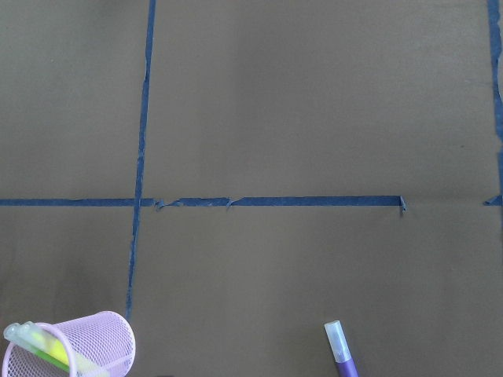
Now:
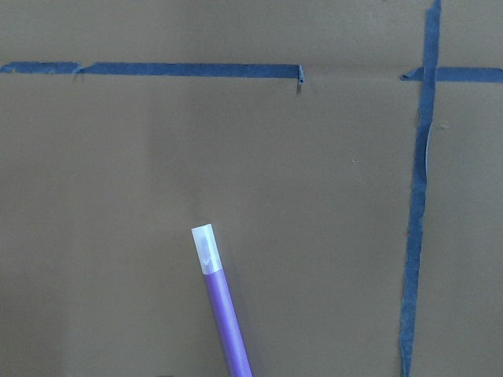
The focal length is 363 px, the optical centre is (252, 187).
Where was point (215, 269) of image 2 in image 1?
[346, 359]
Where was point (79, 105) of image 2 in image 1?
[231, 228]
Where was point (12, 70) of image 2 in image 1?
[181, 204]
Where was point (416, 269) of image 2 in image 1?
out of view
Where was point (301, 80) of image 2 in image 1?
[403, 207]
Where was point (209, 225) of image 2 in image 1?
[338, 322]
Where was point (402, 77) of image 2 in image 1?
[484, 203]
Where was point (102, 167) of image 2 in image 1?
[250, 275]
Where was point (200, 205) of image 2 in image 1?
[329, 305]
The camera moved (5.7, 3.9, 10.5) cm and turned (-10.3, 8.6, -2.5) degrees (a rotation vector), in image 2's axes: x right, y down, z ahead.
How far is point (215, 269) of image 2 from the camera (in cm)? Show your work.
Same point in image 1: (346, 359)
Lens distortion: small
With the camera's turn undone = (346, 359) rotated by (10.3, -8.6, 2.5) degrees = (280, 284)
Parallax in x = 280 - 215 = 65 px
Pixels from centre = 280 - 252 = 28 px
Depth = (focal length × move right - pixels from centre × move ahead) / parallax = (363 × 5.7 - 28 × 10.5) / 65 = (2069.1 - 294) / 65 = 1775.1 / 65 = 27.3 cm
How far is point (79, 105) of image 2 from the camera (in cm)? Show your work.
Same point in image 1: (231, 228)
Lens distortion: small
With the camera's turn undone = (231, 228) rotated by (10.3, -8.6, 2.5) degrees = (175, 160)
Parallax in x = 175 - 79 = 96 px
Pixels from centre = 175 - 252 = -77 px
Depth = (focal length × move right - pixels from centre × move ahead) / parallax = (363 × 5.7 - (-77) × 10.5) / 96 = (2069.1 - (-808.5)) / 96 = 2877.6 / 96 = 30.0 cm
